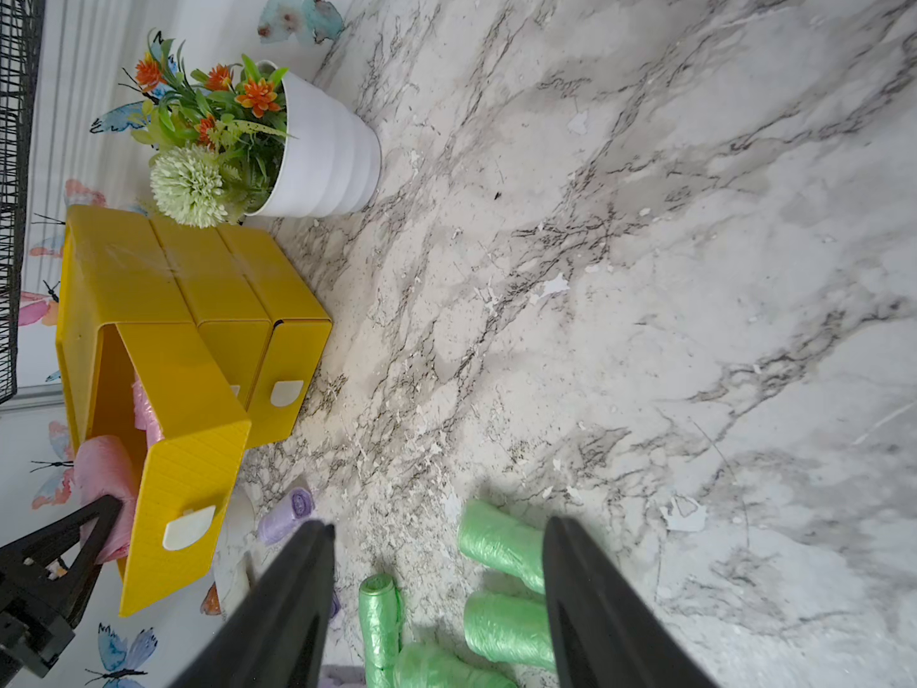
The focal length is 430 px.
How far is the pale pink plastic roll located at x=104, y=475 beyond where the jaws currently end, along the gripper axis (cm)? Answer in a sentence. In the gripper's forward direction, the gap from the tips to the pale pink plastic roll located at x=104, y=475 measures 20.2 cm.
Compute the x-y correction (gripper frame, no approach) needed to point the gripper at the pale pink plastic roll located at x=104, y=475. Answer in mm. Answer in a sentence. To line the gripper up with the pale pink plastic roll located at x=104, y=475 in its own frame, it should move 280 mm left and 198 mm down.
